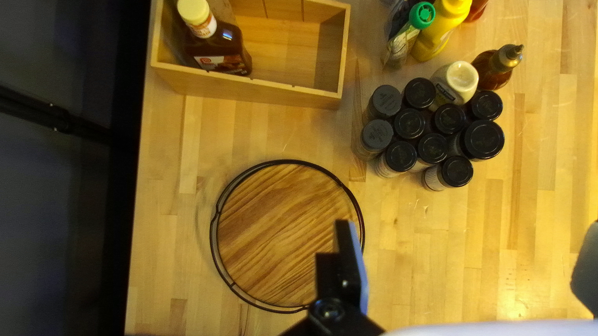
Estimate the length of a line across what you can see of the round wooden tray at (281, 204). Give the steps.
Actual size ≈ 24.5 cm
Edges: (229, 286), (333, 174)
Apparent size = √((333 - 229)² + (286 - 174)²) = 153 px
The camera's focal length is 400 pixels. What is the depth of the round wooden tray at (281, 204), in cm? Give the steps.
Distance from the camera = focal length · actual size / apparent size = 400 · 24.5 / 153 = 64.1 cm
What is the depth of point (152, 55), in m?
0.560
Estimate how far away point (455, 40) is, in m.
0.674
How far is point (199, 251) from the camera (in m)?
0.674
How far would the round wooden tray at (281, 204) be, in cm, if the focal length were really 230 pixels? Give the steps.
Distance from the camera = focal length · actual size / apparent size = 230 · 24.5 / 153 = 36.8 cm
